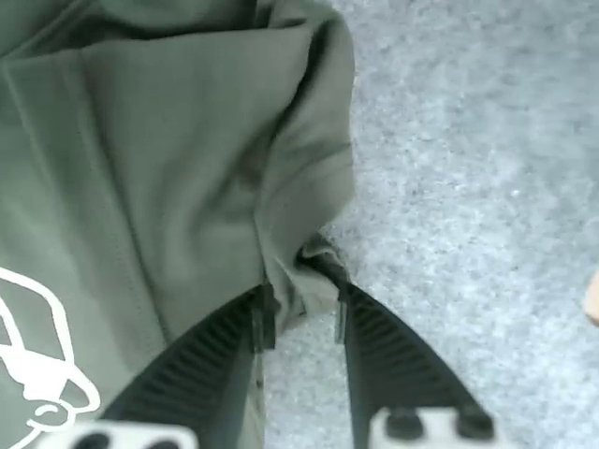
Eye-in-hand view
**So how far away from us is pixel column 440, row 209 in this picture (cm)?**
14.9 centimeters.

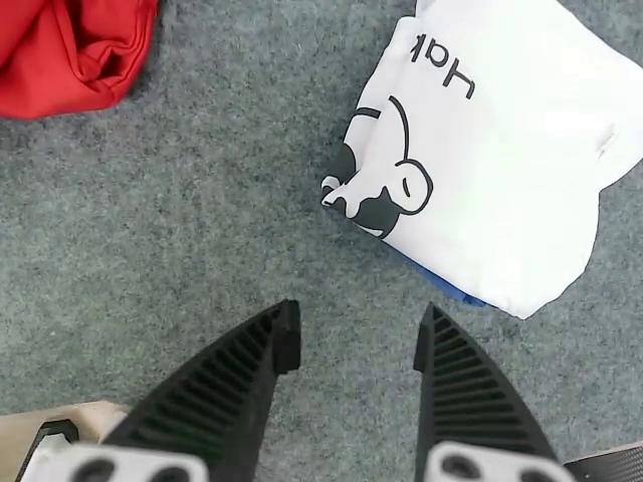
**So how far away from us is the white shirt at column 502, row 171 in this picture (cm)?**
23.5 centimeters.

